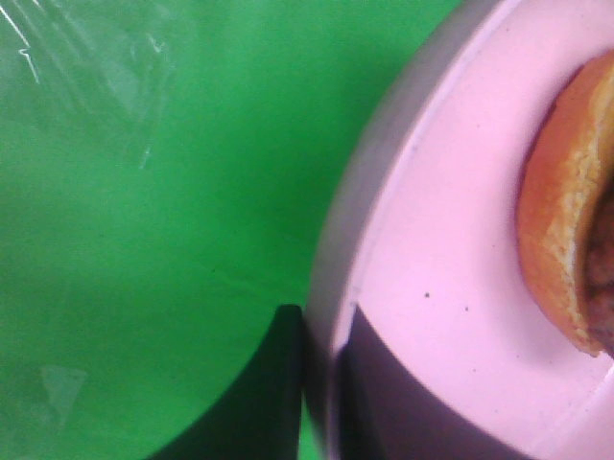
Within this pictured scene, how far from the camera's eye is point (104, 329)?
7.97 inches

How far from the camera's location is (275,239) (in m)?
0.232

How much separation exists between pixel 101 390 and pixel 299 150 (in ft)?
0.451

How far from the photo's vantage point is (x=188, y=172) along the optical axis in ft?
0.649

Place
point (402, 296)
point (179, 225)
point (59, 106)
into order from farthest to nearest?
point (179, 225) > point (59, 106) > point (402, 296)

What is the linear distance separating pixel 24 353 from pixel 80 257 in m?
0.044

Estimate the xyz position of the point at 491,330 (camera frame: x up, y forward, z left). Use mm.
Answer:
(-38, 154, -59)

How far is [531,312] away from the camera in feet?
0.527

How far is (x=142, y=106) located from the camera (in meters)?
0.181

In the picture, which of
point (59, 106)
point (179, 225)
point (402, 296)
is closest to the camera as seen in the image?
point (402, 296)

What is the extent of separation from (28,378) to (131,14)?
0.479ft

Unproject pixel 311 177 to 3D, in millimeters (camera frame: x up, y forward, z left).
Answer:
(17, 230, -2)

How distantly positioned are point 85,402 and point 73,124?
0.397 ft

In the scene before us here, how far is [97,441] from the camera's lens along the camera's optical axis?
220 millimetres

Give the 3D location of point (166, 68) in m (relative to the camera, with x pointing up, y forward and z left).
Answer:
(0.054, 0.180, 0.053)

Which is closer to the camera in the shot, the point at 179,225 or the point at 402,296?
the point at 402,296

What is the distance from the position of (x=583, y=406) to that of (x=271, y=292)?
0.139m

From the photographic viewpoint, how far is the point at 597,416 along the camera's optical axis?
0.177m

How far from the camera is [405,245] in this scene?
128 mm

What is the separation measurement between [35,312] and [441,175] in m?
0.159

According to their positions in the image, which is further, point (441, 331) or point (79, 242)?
point (79, 242)

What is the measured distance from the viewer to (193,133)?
193 mm

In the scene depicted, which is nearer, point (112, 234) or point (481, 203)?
point (481, 203)
